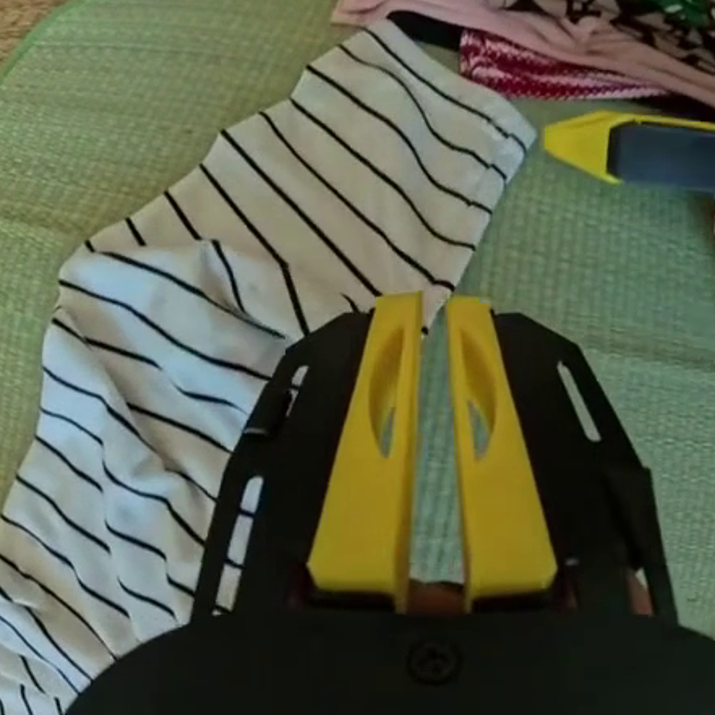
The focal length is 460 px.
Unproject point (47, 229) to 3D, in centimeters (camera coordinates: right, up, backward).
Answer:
(-21.8, 8.2, -27.3)

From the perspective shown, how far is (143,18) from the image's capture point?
295mm

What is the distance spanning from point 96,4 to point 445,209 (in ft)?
1.205

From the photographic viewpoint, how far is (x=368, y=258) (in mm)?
263

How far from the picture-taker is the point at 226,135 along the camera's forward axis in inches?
10.59

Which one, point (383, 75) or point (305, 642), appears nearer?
point (305, 642)

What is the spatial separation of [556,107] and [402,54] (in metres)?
0.125

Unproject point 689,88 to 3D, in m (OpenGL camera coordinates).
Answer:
(0.276, 0.228, -0.276)

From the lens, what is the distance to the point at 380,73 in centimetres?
27.6

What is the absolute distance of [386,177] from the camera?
0.890 feet

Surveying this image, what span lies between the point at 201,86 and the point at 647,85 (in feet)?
1.167

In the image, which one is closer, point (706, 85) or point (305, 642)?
point (305, 642)

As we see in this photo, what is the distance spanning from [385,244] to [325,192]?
4.9 centimetres

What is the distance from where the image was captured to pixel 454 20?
10.97 inches

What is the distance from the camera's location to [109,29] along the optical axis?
0.962ft

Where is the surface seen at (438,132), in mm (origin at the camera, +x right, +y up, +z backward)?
(52, 151, -281)

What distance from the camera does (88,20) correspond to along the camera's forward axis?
11.60 inches

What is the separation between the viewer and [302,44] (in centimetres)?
29.6

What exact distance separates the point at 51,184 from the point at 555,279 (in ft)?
1.186

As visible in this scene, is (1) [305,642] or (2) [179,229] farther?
(2) [179,229]

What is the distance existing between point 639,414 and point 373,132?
0.260 metres
